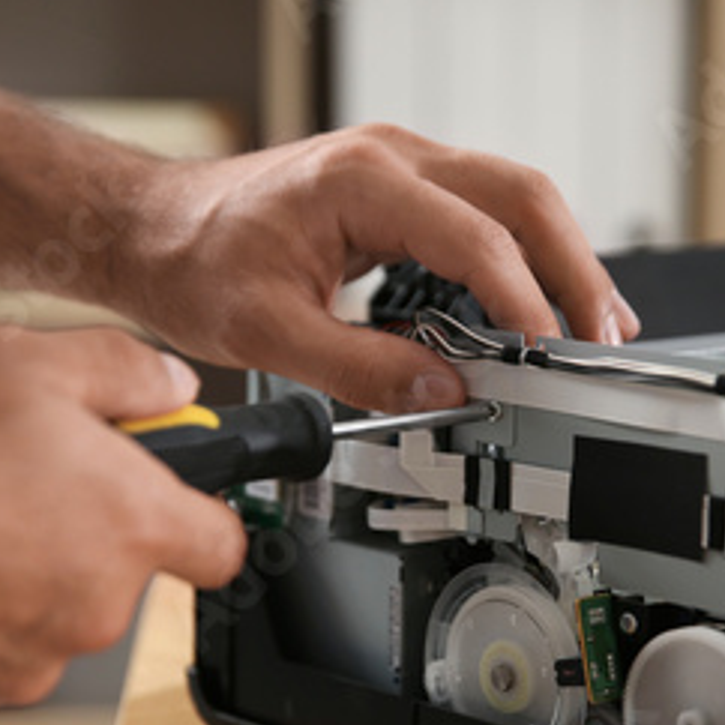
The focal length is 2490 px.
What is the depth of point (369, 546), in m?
1.011
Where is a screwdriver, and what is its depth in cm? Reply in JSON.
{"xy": [271, 438], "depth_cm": 92.3}
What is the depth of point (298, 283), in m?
1.015
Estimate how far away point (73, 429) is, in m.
0.816
